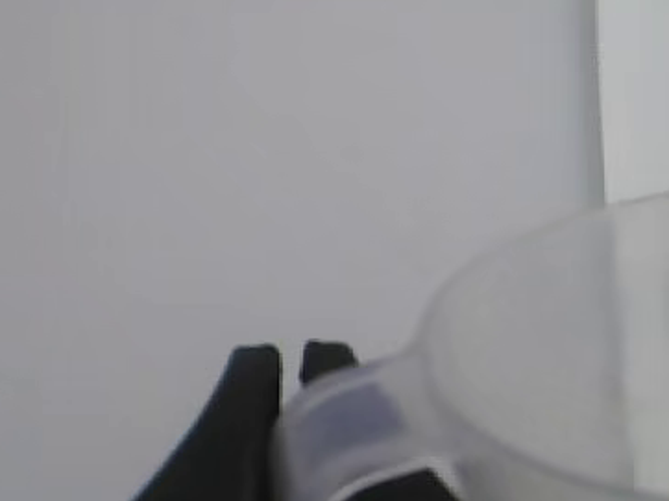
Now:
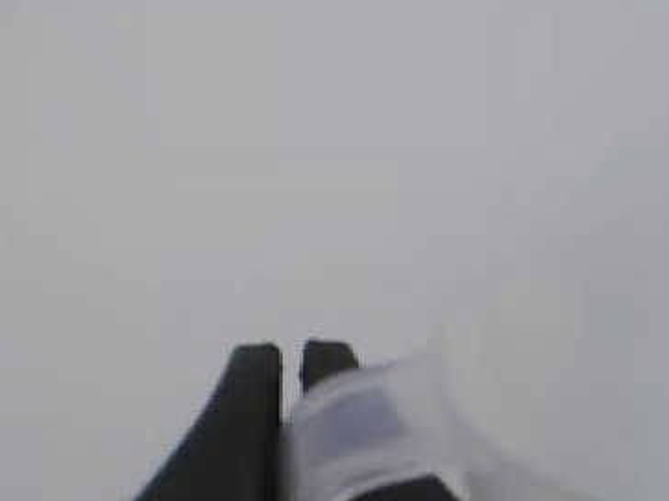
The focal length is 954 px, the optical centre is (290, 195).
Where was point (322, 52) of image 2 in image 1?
[100, 165]
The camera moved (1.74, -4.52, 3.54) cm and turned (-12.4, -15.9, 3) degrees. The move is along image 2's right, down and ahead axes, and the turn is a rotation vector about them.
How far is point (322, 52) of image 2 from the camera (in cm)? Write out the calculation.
Same point in image 1: (100, 165)
Lens distortion: small
Corrected for the turn = (100, 165) rotated by (12.4, 15.9, -3) degrees = (360, -42)
Parallax in y = -42 − 52 = -94 px
Pixels from centre = -42 − 195 = -237 px
Depth = (focal length × move down − pixels from centre × move ahead) / parallax = (954 × (-4.52) − (-237) × 3.54) / (-94) = (-4312.08 − (-838.98)) / (-94) = -3473.1 / (-94) = 36.9 cm
